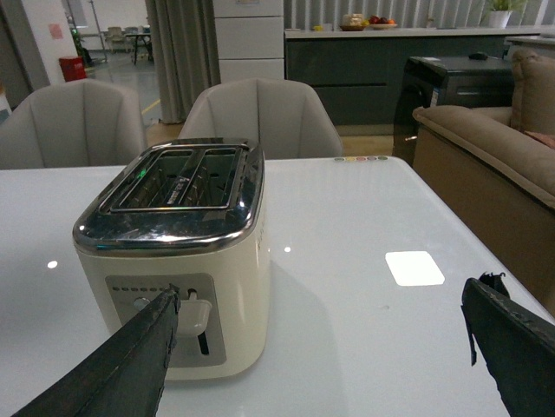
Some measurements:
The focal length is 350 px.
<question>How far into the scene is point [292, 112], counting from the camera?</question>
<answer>around 1.030 m</answer>
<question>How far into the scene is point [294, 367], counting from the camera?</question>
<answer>around 0.375 m</answer>
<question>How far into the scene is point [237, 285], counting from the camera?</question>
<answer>around 0.283 m</answer>
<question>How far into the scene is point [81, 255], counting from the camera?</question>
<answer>around 0.261 m</answer>
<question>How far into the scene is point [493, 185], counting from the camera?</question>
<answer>around 1.182 m</answer>
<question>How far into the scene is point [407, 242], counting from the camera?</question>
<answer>around 0.568 m</answer>
